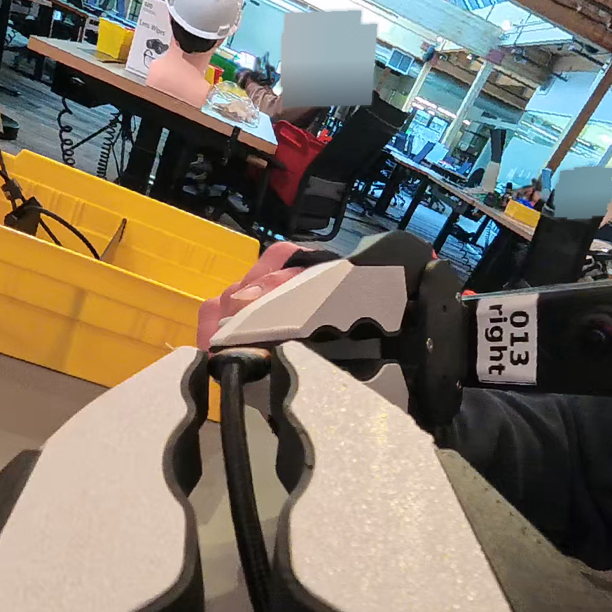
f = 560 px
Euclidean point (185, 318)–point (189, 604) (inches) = 13.5
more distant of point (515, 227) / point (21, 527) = point (515, 227)
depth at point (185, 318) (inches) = 15.7
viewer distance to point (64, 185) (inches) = 21.6
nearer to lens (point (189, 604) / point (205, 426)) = point (189, 604)
